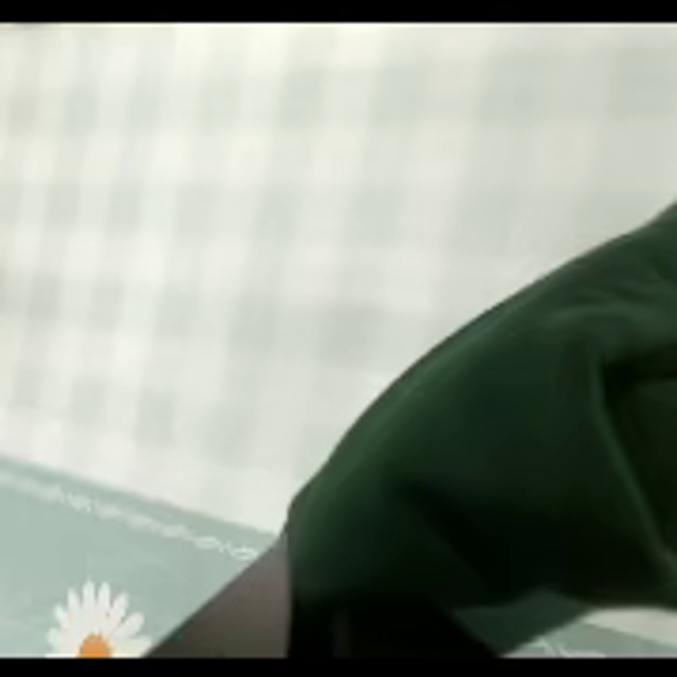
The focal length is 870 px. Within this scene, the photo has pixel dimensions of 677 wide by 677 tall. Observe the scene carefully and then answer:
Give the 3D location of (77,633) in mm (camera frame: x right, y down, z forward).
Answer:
(-207, 234, 670)

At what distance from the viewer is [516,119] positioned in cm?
52.8

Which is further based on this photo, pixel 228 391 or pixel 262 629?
pixel 228 391

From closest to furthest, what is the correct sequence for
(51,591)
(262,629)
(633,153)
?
(262,629) → (633,153) → (51,591)

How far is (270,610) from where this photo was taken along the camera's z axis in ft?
0.481

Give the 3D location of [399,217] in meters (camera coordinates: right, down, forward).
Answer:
(0.038, -0.077, 0.560)

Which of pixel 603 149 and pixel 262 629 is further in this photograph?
pixel 603 149

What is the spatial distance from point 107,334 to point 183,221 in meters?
0.114

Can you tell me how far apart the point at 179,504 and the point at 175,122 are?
29.2cm

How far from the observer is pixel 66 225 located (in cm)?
73.0

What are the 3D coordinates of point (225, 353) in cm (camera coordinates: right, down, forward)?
(-8.2, 1.1, 62.3)

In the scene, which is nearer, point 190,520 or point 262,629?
point 262,629

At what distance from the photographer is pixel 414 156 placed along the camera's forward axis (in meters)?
0.558

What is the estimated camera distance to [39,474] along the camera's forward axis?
717mm

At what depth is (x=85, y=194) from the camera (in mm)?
721

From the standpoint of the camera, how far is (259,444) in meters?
0.598

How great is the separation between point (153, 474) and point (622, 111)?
40.5 cm

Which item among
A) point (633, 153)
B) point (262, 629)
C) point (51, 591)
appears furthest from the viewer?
point (51, 591)

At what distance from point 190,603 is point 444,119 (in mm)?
375

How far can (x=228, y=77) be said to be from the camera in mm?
649

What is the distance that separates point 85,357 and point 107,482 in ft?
0.345

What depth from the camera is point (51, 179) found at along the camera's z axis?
747mm

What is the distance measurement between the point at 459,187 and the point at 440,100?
0.193 ft
